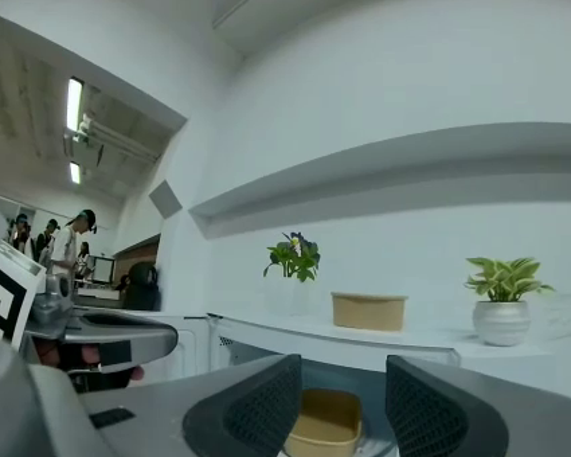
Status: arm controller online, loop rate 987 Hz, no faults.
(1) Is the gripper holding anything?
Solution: No, its jaws are open, with a tan container visible between them.
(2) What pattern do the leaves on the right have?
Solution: Green with pale edges
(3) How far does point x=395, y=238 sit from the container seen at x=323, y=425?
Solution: 53.4 cm
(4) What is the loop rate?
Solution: The loop rate is 987 Hz.
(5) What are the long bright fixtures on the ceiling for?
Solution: Lighting the room
